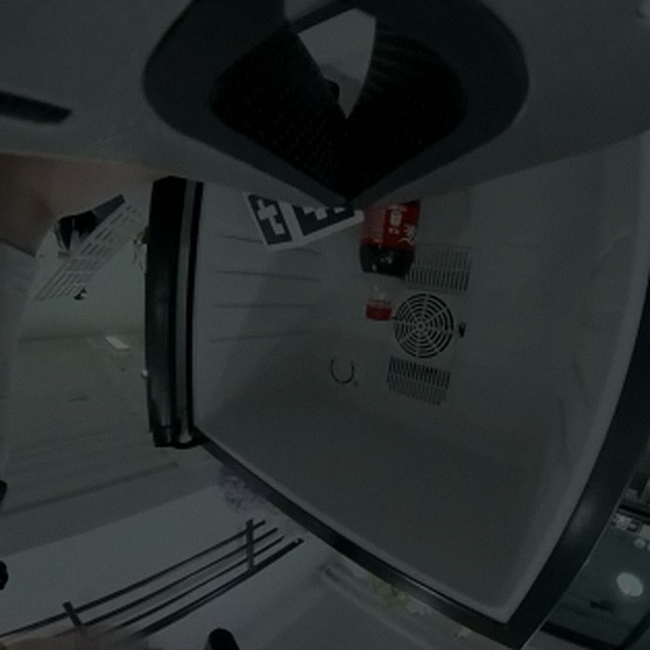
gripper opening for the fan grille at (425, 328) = 7.9 cm
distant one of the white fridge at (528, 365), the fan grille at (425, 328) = the fan grille
